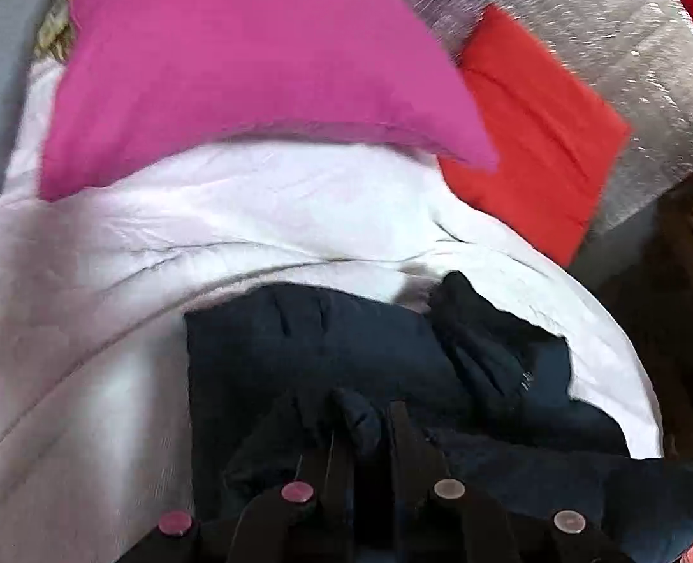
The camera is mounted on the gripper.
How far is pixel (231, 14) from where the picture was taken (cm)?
19.2 cm
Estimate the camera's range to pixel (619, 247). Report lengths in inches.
36.2 in
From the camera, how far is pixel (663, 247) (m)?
0.862 m
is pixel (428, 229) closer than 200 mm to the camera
no
